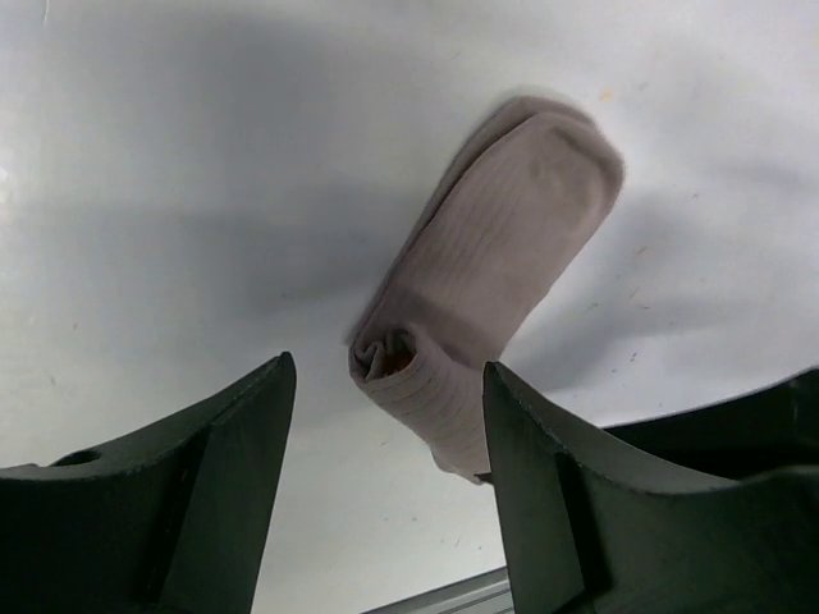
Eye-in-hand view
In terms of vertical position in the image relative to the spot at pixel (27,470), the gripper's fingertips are further up.
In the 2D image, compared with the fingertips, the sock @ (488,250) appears higher.
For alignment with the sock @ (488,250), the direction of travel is right.
